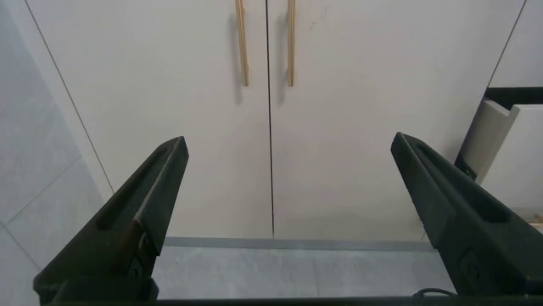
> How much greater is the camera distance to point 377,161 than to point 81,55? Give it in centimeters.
11.0 centimeters
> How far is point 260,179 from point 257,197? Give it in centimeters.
5.7 centimeters
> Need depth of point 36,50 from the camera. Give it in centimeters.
48.5 centimeters
